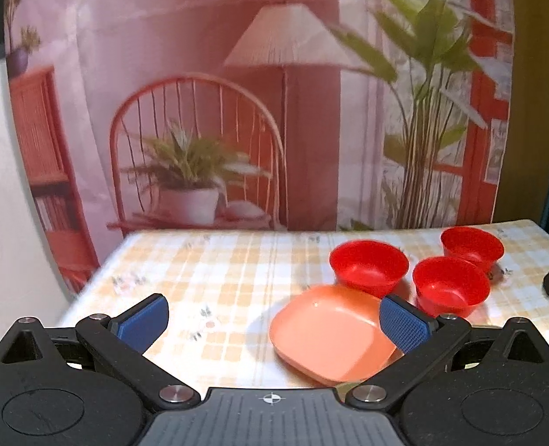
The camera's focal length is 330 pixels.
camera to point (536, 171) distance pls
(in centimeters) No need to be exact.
The camera is 67cm from point (536, 171).
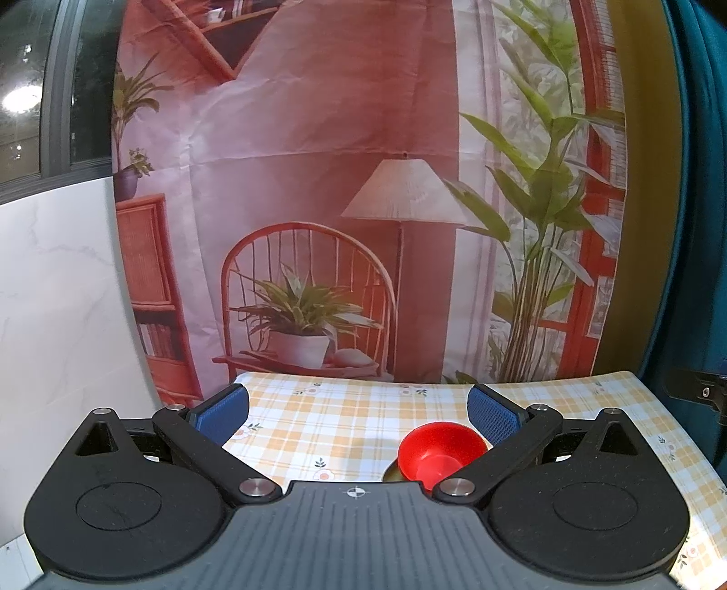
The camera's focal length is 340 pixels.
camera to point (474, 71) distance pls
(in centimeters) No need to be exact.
The camera is 52cm from point (474, 71).
